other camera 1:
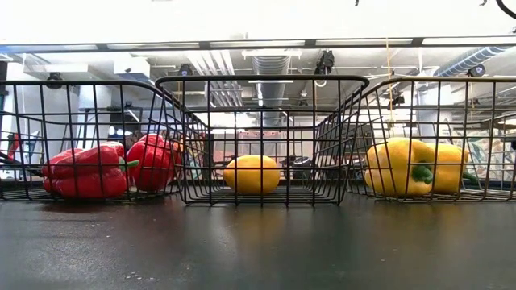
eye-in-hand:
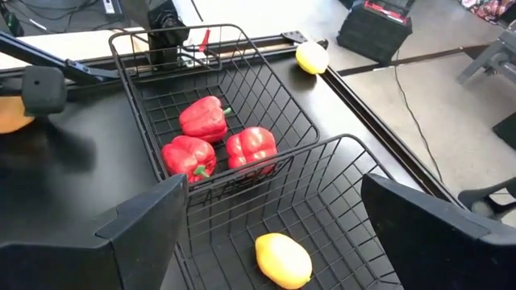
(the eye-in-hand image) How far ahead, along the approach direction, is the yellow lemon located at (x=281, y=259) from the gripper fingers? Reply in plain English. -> 15.8 centimeters along the approach axis.
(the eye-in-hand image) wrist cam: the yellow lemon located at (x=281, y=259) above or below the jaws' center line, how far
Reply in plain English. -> That's 19.1 centimeters down, gripper frame.
